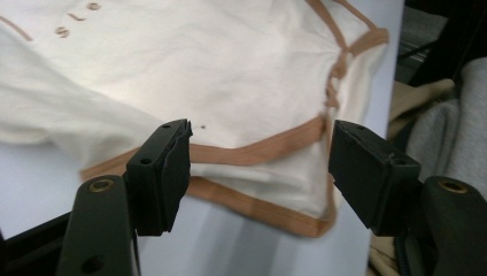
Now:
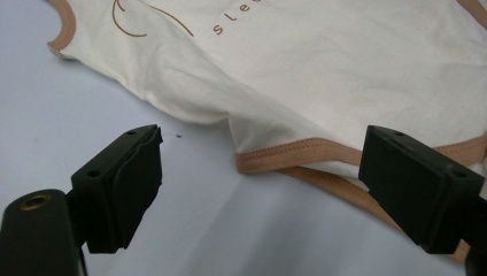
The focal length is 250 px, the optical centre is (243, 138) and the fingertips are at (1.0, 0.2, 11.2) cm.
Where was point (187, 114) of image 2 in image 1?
[11, 135]
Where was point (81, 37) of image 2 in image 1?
out of view
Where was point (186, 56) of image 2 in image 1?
[9, 66]
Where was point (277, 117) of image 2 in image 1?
[110, 126]
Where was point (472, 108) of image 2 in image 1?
[310, 93]
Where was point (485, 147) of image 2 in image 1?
[320, 127]
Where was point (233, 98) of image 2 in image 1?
[58, 110]
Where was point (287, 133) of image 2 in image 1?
[124, 142]
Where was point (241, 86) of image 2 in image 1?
[89, 94]
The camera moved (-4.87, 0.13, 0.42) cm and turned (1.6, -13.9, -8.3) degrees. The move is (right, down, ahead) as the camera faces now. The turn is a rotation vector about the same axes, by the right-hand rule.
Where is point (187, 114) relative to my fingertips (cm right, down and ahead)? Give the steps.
Same point in image 1: (11, 135)
Lens distortion: small
Corrected for the turn = (11, 135) rotated by (-1.6, 13.9, 8.3) degrees = (107, 118)
Shift in x = 107 - 187 = -80 px
Pixels from centre = 107 - 243 = -136 px
Depth = (focal length × move right - pixels from centre × move ahead) / shift = (250 × (-4.87) - (-136) × 0.42) / (-80) = (-1217.5 - (-57.12)) / (-80) = -1160.38 / (-80) = 14.5 cm
Right of the camera = (x - centre x) × depth / focal length = (187 - 243) × 14.5 / 250 = -3.2 cm
Down from the camera = (y - centre y) × depth / focal length = (114 - 138) × 14.5 / 250 = -1.4 cm
From the fingertips = (right, down, depth) - fingertips = (-3.2, -1.4, 14.5) - (1.0, 0.2, 11.2) = (-4.2, -1.6, 3.3) cm
Would the fingertips close on that exact spot? no
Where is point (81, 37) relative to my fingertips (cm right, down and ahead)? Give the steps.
Same point in image 1: out of view, so can't triangulate
Depth by eye ≈ 19.8 cm
Right of the camera ≈ -13.0 cm
Down from the camera ≈ -8.1 cm
From the fingertips = (right, down, depth) - fingertips = (-13.0, -8.1, 19.8) - (1.0, 0.2, 11.2) = (-14.0, -8.3, 8.6) cm
Would the fingertips close on that exact spot? no
